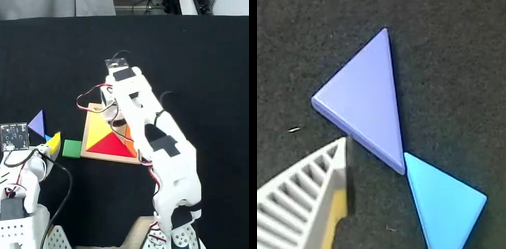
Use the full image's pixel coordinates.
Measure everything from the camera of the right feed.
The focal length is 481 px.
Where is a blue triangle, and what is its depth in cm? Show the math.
Pixel: (444, 215)
Endpoints: (419, 221), (486, 201)
Span in the image = √((486 − 419)² + (221 − 201)²) = 70 px
Physical span ≈ 2.5 cm
Depth = focal length × physical span / span in the image = 481 × 2.5 / 70 = 17.2 cm
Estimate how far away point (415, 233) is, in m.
0.175
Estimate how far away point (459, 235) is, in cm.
16.8
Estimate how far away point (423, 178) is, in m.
0.179
